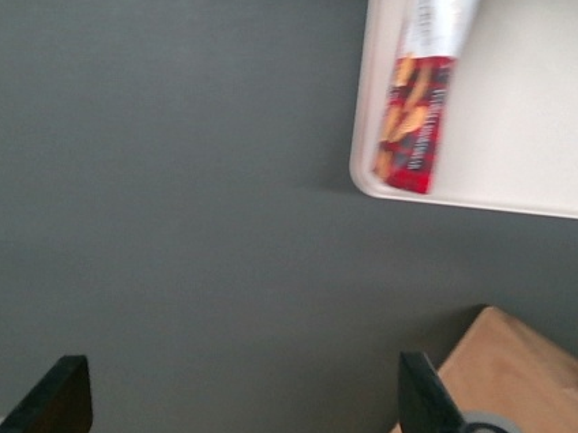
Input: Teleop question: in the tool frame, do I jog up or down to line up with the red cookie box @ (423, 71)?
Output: up
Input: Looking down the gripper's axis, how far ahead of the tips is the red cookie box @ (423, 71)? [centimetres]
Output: 32.5
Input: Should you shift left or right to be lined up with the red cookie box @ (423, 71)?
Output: right
